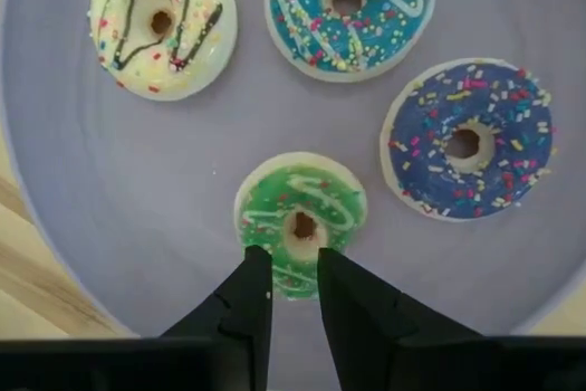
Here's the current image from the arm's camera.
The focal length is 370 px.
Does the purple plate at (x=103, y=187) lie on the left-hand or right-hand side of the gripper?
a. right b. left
b. left
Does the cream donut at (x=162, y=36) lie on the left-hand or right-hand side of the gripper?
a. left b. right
a. left
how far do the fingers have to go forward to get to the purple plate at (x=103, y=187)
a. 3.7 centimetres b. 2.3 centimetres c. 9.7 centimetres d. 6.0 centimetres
a. 3.7 centimetres
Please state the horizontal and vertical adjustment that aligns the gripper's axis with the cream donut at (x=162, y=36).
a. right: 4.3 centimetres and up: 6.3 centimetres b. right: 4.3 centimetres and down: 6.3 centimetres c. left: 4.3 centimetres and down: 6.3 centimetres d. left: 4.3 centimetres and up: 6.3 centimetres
d. left: 4.3 centimetres and up: 6.3 centimetres
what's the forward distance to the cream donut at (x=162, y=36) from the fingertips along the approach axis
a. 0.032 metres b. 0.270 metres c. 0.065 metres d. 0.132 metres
a. 0.032 metres
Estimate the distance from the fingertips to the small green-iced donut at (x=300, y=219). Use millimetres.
15 millimetres
